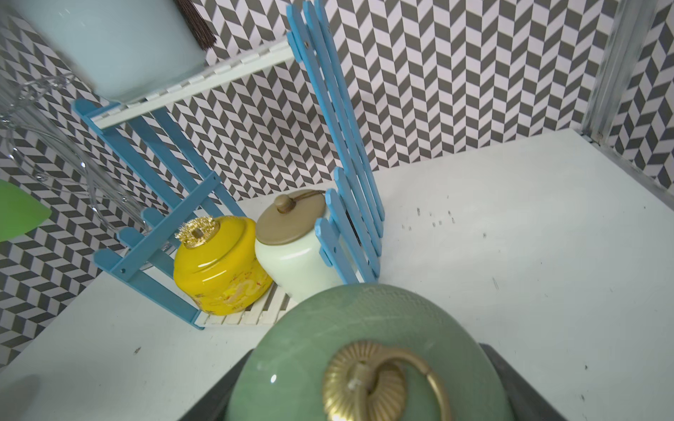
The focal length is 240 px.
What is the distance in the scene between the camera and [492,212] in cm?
36.5

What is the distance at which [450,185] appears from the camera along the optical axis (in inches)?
17.11

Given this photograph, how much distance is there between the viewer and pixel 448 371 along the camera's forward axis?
6.1 cm

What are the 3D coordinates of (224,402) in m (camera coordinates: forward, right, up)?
(0.066, -0.031, -0.050)

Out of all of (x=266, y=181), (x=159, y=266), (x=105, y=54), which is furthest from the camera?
(x=266, y=181)

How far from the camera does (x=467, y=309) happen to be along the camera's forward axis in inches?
10.74

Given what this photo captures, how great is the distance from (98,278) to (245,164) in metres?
0.420

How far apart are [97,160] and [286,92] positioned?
0.586 metres

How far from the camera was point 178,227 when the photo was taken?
386mm

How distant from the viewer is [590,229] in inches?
11.57

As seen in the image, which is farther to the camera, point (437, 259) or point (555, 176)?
point (555, 176)

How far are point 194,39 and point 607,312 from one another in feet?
1.698

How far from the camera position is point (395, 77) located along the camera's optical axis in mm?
449

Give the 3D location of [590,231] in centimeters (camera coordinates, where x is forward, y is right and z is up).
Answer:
(29.2, 33.4, -2.5)

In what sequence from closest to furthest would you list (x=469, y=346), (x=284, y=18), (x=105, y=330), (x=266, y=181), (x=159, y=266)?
1. (x=469, y=346)
2. (x=159, y=266)
3. (x=284, y=18)
4. (x=105, y=330)
5. (x=266, y=181)

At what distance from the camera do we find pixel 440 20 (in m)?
0.390

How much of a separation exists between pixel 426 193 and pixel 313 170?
0.909ft

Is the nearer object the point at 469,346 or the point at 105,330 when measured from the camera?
the point at 469,346

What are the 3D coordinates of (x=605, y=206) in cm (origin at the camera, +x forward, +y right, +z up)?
(30.7, 37.3, 0.5)

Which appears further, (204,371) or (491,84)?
(491,84)

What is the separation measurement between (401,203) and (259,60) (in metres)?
0.316

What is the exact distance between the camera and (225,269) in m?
0.321

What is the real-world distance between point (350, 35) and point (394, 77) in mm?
102
